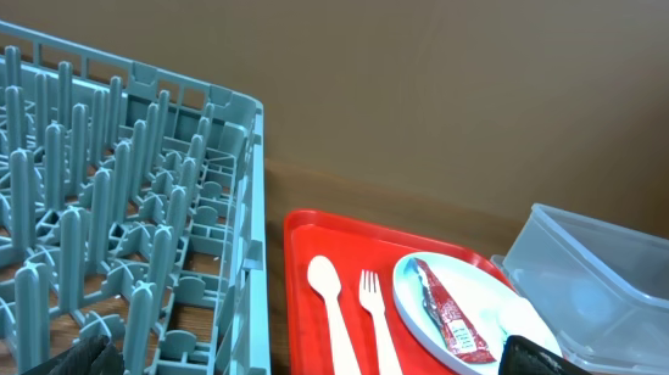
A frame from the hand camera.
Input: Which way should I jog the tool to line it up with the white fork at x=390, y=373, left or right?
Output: Right
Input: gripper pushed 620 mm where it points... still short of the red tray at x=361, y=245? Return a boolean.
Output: False
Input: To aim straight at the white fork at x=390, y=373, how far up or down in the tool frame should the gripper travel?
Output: Down by 178 mm
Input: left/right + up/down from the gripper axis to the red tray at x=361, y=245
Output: Right by 60 mm / down by 172 mm
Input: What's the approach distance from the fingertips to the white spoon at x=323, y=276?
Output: 252 mm
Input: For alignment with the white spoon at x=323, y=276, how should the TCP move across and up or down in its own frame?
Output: Right by 11 mm / down by 153 mm
